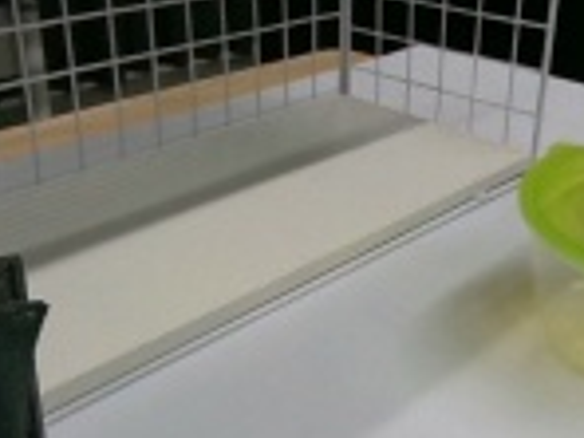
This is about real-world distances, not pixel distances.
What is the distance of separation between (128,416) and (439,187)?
220 mm

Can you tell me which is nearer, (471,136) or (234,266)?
(234,266)

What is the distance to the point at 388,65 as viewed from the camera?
0.707 metres

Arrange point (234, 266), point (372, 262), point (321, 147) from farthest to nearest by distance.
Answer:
1. point (321, 147)
2. point (372, 262)
3. point (234, 266)

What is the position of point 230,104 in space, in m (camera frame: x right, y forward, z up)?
(-0.038, 0.572, 0.074)

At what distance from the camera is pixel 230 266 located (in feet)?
1.242

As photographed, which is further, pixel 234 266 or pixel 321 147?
pixel 321 147

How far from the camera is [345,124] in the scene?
0.542 meters

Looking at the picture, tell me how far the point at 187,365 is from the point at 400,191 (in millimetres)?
168

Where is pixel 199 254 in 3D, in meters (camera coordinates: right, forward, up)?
(-0.040, 0.388, -0.016)

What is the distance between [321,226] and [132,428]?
0.149 meters

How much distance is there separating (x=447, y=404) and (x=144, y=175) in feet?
0.735

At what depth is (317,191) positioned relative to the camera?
451 millimetres

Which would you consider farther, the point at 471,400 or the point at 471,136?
the point at 471,136

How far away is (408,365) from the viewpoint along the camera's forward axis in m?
0.334

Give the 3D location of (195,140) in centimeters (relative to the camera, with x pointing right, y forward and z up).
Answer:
(-5.5, 51.4, 4.6)

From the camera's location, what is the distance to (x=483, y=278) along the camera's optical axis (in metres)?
0.397

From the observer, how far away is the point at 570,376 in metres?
0.326

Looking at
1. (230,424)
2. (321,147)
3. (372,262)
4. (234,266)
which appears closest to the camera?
(230,424)

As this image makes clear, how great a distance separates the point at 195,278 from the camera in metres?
0.369

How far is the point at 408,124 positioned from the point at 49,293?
0.270m

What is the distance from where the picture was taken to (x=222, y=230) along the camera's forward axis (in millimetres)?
409

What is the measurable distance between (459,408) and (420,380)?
0.021 m
